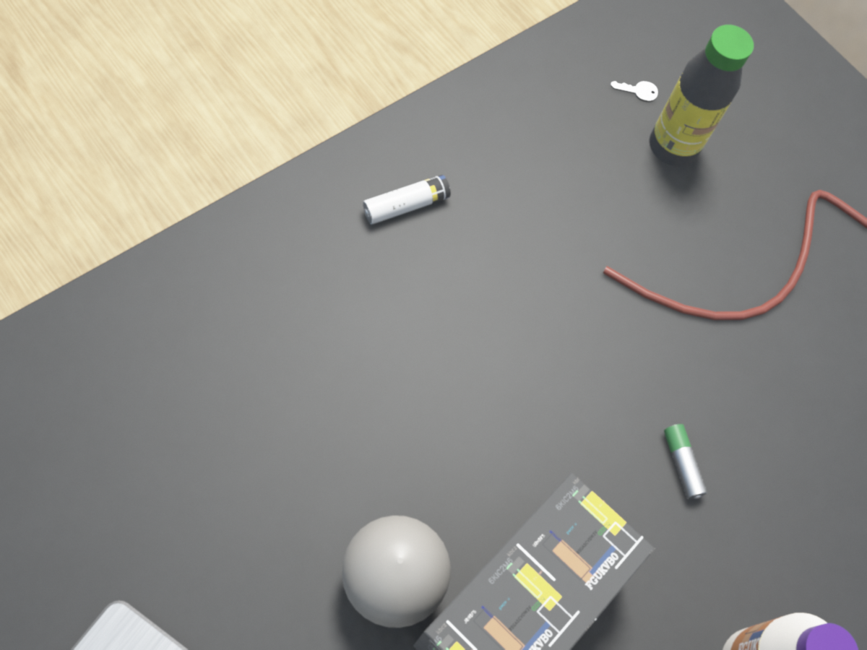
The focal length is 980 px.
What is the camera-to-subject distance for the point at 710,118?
0.727 m

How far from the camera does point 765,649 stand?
1.860 ft

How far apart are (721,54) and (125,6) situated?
1218 mm

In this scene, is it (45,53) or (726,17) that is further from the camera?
(45,53)

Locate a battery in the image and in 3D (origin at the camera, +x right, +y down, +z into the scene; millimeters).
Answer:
[407, 199], at (-20, -93, 728)

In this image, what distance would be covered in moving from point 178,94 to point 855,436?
1191mm

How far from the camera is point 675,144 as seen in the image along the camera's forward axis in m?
0.762

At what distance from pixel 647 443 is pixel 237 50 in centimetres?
115.5

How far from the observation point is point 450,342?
0.703 meters

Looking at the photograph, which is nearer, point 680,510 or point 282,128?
point 680,510

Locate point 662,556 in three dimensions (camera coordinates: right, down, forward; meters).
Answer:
(0.154, 0.155, 0.655)

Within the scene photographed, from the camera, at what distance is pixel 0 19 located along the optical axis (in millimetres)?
1573

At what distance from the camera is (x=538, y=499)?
0.662 m

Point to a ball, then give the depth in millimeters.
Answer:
(396,571), 568 millimeters

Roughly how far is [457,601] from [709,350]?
28.8cm

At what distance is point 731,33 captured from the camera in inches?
26.94

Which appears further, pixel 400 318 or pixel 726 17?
pixel 726 17

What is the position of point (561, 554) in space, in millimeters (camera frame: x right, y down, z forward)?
(75, 135, 573)

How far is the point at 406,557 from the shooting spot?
57.1 cm
